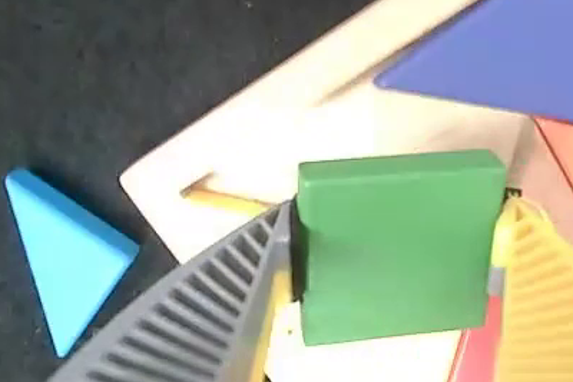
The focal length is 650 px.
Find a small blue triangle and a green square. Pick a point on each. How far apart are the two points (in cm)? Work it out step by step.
Small blue triangle: at (540, 47), depth ~ 13.6 cm
Green square: at (397, 226), depth ~ 12.1 cm
Gap in the image plane ~ 4.7 cm
Depth gap = 13.6 - 12.1 = 1.5 cm
Total distance = sqrt(gap in the image plane**2 + depth gap**2) = sqrt(4.7**2 + 1.5**2) = 4.9 cm
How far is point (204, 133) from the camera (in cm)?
14.4
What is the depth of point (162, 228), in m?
0.15
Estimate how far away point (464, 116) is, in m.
0.14
